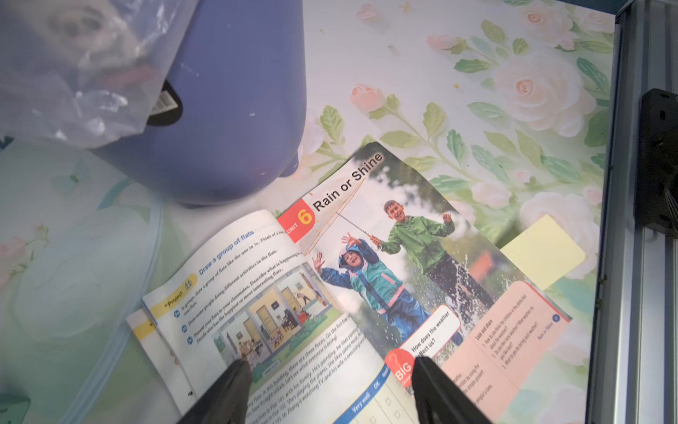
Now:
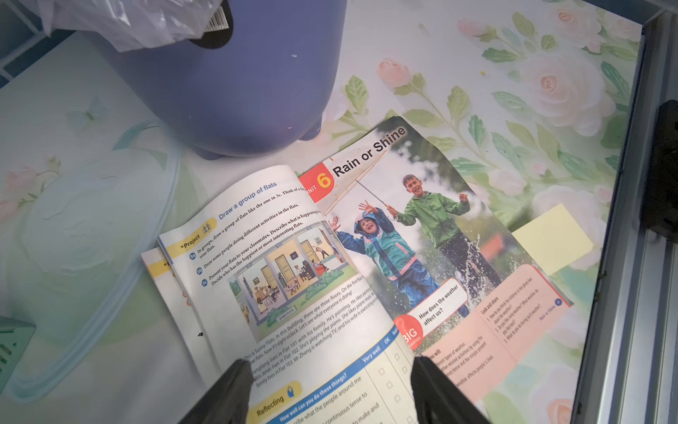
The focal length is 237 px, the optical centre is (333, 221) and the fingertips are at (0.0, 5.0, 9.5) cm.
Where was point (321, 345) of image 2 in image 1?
[308, 398]
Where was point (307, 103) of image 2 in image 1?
[277, 148]
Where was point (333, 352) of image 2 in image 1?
[321, 405]
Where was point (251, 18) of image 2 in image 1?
[198, 94]
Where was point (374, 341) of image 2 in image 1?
[363, 387]
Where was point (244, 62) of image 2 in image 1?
[201, 130]
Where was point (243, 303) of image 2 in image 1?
[228, 360]
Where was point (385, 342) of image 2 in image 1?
[375, 387]
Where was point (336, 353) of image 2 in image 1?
[324, 405]
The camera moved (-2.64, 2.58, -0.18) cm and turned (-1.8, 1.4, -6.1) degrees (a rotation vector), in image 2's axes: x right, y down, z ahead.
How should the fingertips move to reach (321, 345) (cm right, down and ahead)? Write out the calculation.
Same point in image 1: (308, 398)
Lens distortion: small, but non-square pixels can throw off triangulation
Depth by eye: about 20.0 cm
Right of the camera: about -1.0 cm
Down from the camera: about 9.8 cm
From the fingertips = (right, down, depth) - fingertips = (-1.0, 9.8, 20.0) - (0.0, 5.0, 9.5) = (-1.0, 4.8, 10.5) cm
Between the fingers? no
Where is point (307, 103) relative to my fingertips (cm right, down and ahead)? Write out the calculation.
Same point in image 1: (277, 148)
Lens distortion: small, but non-square pixels can throw off triangulation
Depth by eye: about 21.7 cm
Right of the camera: about -2.3 cm
Down from the camera: about -10.1 cm
From the fingertips = (right, down, depth) - fingertips = (-2.3, -10.1, 21.7) - (0.0, 5.0, 9.5) = (-2.3, -15.1, 12.2) cm
Between the fingers? no
